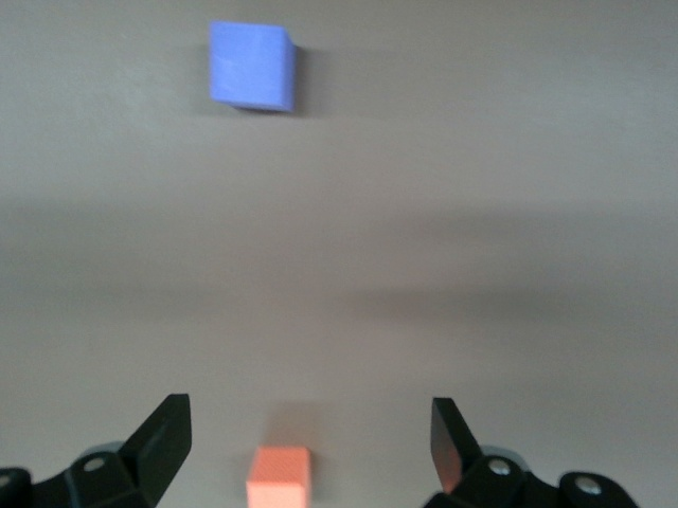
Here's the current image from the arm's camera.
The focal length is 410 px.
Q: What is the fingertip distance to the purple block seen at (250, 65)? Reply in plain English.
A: It measures 11 inches.
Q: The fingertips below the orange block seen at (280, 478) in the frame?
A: No.
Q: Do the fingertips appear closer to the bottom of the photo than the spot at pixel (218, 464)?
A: No.
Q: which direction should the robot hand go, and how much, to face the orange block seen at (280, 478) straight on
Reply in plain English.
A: About 2 inches left and 9 inches down.
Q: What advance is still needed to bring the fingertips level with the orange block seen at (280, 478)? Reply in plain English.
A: About 11 inches along the axis.
